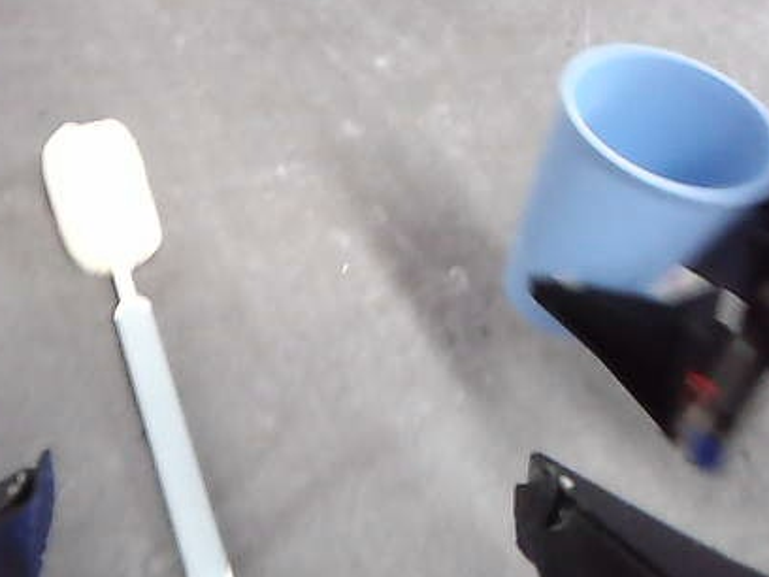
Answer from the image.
Q: With the camera looking straight north, which compass direction, west or east, leads from the handle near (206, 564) toward the ribbed light blue cup?
A: east
Q: If the robot finishes with the handle and moves on to the ribbed light blue cup, is its sideways motion in the image to the right or left?
A: right
Q: Which of the handle or the ribbed light blue cup sits with a smaller gap to the image's upper border?
A: the ribbed light blue cup
